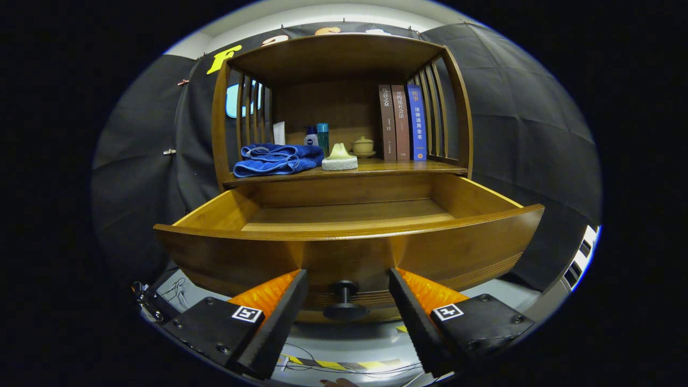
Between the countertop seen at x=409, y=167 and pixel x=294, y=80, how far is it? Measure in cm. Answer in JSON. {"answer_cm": 55}
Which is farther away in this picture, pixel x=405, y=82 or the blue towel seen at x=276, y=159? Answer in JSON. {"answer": "pixel x=405, y=82"}
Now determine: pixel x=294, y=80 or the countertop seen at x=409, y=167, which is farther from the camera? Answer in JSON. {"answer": "pixel x=294, y=80"}
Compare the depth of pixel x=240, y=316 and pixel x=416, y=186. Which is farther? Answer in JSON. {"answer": "pixel x=416, y=186"}
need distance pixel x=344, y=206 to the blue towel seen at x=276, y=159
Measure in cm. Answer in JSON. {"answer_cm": 21}
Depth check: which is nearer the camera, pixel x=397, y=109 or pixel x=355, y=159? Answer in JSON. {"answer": "pixel x=355, y=159"}
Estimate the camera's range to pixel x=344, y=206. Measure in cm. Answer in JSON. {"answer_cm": 44}
